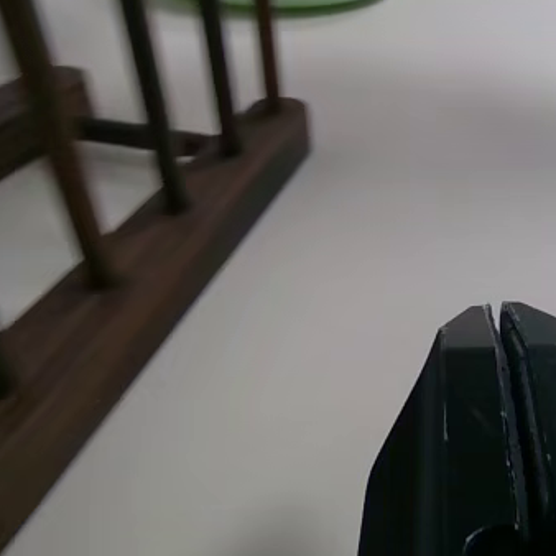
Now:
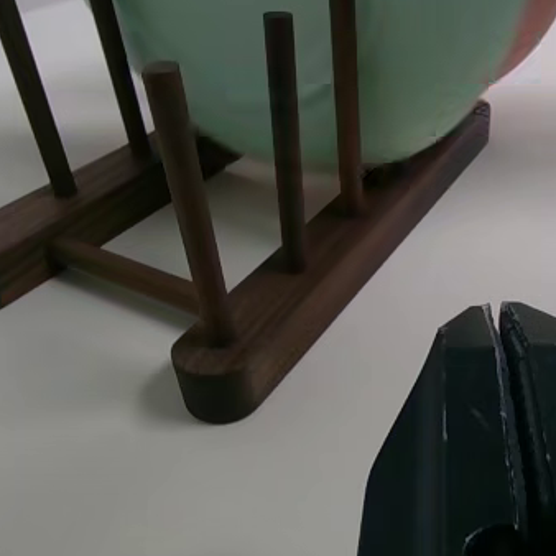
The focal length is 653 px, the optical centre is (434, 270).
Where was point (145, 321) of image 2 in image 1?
out of view
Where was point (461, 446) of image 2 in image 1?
on the gripper
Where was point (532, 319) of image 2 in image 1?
on the gripper
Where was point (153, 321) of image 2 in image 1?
out of view
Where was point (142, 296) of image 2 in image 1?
out of view
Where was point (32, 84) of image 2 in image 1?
out of view
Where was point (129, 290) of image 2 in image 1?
out of view
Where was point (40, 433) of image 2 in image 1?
out of view
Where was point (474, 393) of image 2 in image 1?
on the gripper
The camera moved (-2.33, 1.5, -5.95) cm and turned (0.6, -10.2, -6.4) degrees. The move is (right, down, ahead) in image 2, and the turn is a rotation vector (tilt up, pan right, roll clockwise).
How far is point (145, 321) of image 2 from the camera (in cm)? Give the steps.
In image 1: out of view, so can't triangulate
Estimated depth ≈ 21.7 cm
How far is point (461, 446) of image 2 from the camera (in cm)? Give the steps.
In image 1: it moves with the camera, so can't triangulate
Estimated depth ≈ 6.6 cm
